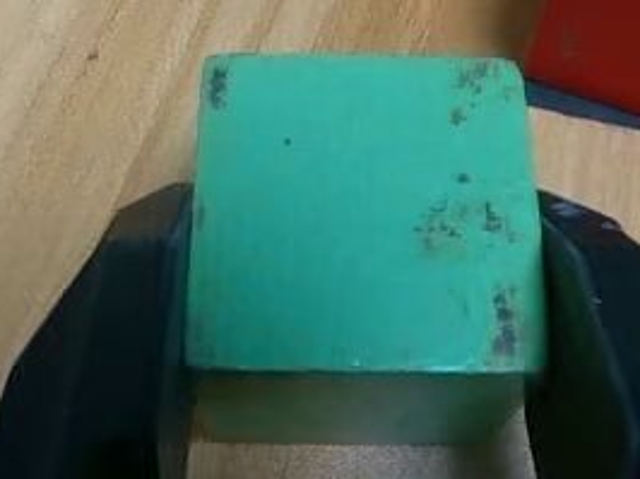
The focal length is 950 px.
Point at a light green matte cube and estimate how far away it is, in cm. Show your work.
Position in the image: (366, 275)
Edges: (191, 249), (540, 249)
Apparent size = 540 - 191 = 349 px
Physical size ≈ 3.7 cm
Depth = focal length · physical size / apparent size = 950 · 3.7 / 349 = 10.1 cm
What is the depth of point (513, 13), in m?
0.168
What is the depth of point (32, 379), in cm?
8.2
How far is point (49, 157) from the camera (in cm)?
15.7
